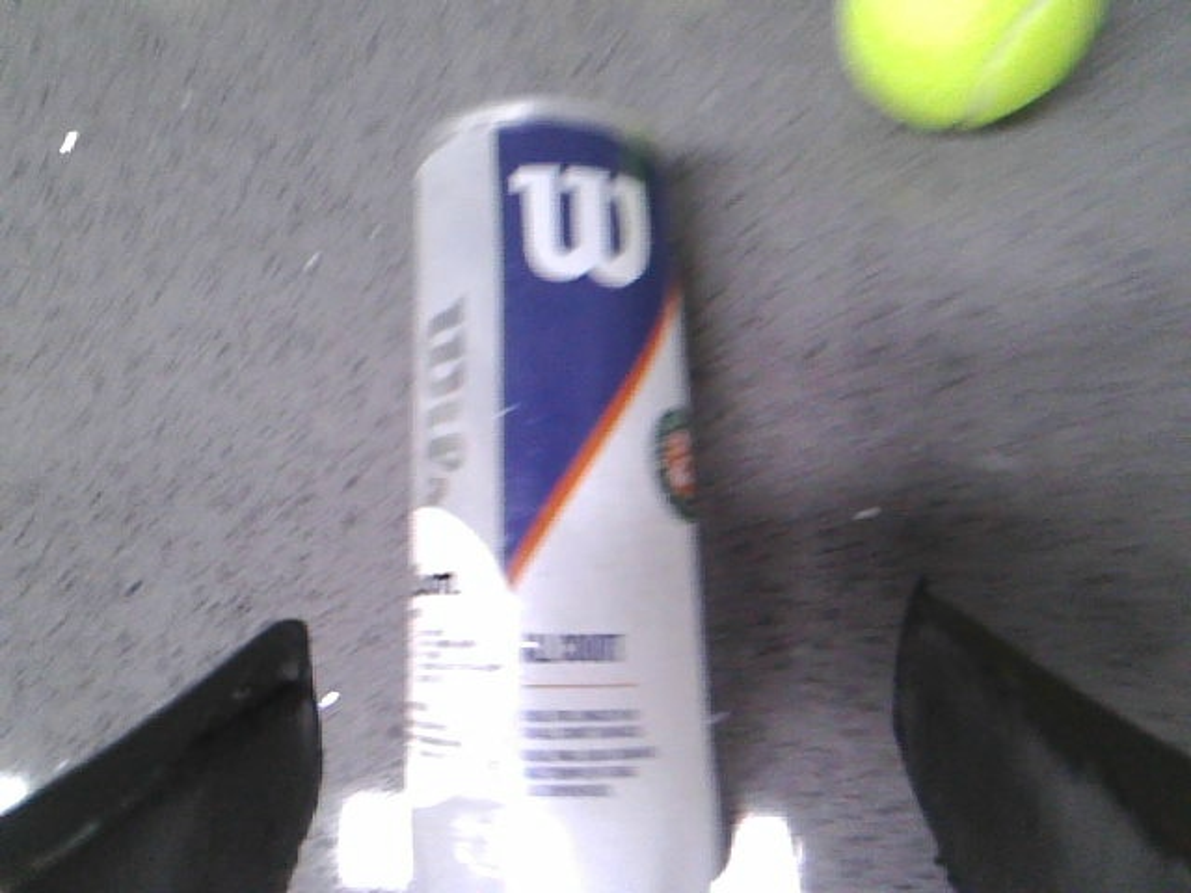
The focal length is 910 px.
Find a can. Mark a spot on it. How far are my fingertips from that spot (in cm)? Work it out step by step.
Where the fingertips would meet: pixel (613, 676), depth ≈ 11.7 cm
Can: pixel (561, 776), depth ≈ 20.3 cm
Ahead = object depth - fingertip depth = 20.3 - 11.7 = 8.6 cm
Right of the fingertips ≈ -0.9 cm
Down from the fingertips ≈ 4.6 cm
Straight-line distance = sqrt(ahead^2 + right^2 + down^2) = sqrt(8.6^2 + (-0.9)^2 + 4.6^2) = 9.8 cm
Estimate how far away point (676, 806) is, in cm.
21.1
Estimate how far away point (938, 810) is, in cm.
10.4
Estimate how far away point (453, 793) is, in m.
0.207
